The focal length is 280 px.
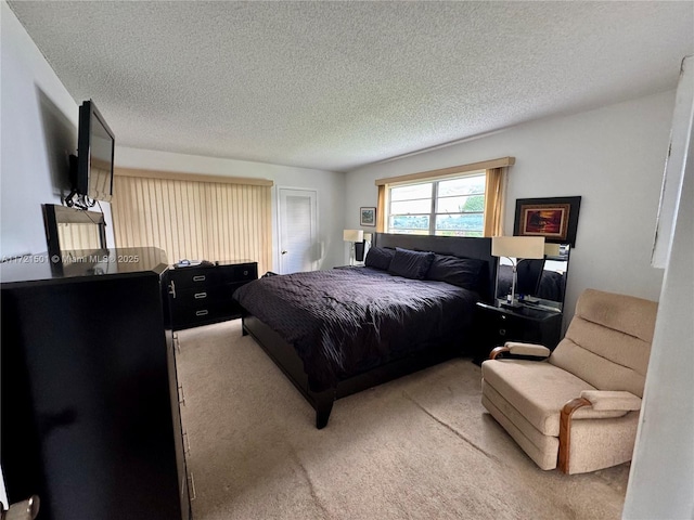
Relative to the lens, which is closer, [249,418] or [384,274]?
[249,418]

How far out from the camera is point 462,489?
152 centimetres

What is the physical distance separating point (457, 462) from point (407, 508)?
0.44 meters

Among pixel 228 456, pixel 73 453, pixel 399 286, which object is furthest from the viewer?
pixel 399 286

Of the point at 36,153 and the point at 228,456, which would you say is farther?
the point at 228,456

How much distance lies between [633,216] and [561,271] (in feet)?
2.21

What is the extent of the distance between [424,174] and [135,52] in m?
3.35

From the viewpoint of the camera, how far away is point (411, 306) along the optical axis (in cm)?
250

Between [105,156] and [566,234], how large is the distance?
3.89m

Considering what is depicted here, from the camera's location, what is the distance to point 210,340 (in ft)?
11.1

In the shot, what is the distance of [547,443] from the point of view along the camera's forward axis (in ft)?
5.15

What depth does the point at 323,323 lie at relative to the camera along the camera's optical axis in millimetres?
2059

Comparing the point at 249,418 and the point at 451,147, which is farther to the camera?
the point at 451,147

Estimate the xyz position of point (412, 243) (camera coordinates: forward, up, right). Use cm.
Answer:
(421, 25, 98)

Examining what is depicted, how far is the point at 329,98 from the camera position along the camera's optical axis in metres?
2.28

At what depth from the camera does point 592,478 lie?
1591 millimetres

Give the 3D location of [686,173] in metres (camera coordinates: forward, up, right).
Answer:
(0.37, 0.11, 0.45)

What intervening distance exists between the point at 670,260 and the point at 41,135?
8.06 feet

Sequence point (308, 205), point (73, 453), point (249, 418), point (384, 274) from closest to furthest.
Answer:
point (73, 453) → point (249, 418) → point (384, 274) → point (308, 205)

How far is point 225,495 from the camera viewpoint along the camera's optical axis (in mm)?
1495

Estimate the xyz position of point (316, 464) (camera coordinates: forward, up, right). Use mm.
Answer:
(1682, -1213, -183)

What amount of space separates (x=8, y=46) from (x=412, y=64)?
201cm

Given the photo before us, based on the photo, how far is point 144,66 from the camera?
1.81m
